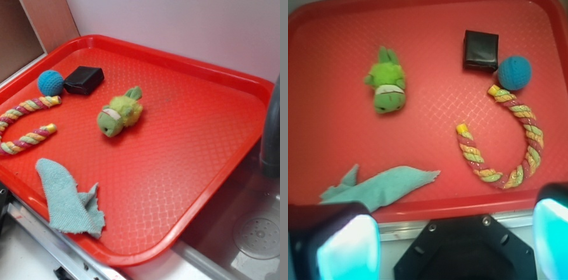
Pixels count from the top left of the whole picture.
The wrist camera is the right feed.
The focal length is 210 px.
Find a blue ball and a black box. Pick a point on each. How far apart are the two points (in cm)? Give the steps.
Blue ball: pixel (514, 72), depth ≈ 24.2 cm
Black box: pixel (480, 50), depth ≈ 25.7 cm
Gap in the image plane ≈ 4.9 cm
Depth gap = 25.7 - 24.2 = 1.5 cm
Distance = √(gap in the image plane² + depth gap²) = √(4.9² + 1.5²) = 5.1 cm
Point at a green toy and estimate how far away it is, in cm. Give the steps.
Location: (386, 84)
Edges: (377, 59), (396, 109)
Span in the image = √((396 - 377)² + (109 - 59)²) = 53 px
Physical span ≈ 6.6 cm
Distance from the camera = focal length · physical span / span in the image = 210 · 6.6 / 53 = 26.2 cm
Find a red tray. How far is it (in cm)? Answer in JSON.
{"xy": [329, 147], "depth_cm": 25.2}
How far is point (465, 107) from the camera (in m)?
0.268
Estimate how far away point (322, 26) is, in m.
0.278
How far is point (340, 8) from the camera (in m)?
0.279
